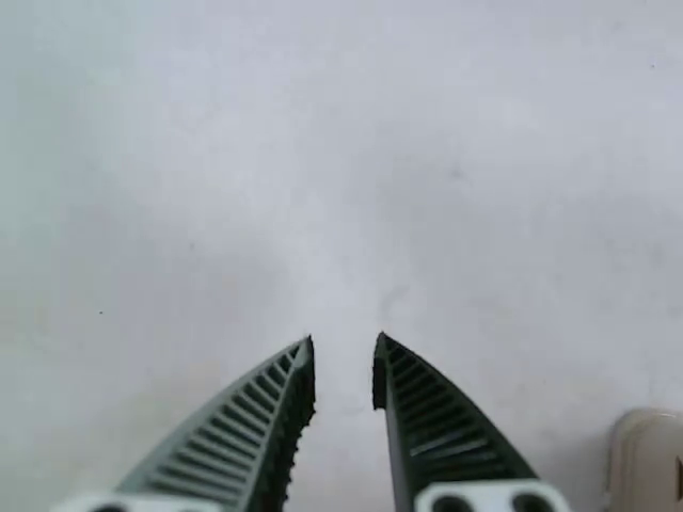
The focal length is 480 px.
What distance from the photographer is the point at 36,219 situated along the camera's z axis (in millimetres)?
176

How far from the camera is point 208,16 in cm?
19.2

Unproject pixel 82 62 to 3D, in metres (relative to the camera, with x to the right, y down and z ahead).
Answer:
(-0.094, -0.071, 0.184)

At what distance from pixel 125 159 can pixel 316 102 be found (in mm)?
76

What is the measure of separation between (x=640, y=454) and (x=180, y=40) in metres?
0.235

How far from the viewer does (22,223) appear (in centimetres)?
17.5

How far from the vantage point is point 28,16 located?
0.184m

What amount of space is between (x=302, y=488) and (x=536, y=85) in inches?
7.28

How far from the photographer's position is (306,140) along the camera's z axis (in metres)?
0.191

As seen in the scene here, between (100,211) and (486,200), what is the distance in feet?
0.487

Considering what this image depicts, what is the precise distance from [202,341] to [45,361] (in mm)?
54

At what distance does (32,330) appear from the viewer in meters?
0.171

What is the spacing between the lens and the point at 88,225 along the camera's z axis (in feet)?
0.583

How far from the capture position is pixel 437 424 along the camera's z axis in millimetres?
90

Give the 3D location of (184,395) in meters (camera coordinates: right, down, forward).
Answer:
(-0.052, 0.052, 0.174)

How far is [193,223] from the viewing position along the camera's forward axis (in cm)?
18.2

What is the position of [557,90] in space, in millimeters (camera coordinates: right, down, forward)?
(96, -68, 207)

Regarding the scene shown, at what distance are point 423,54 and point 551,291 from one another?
11.0 cm
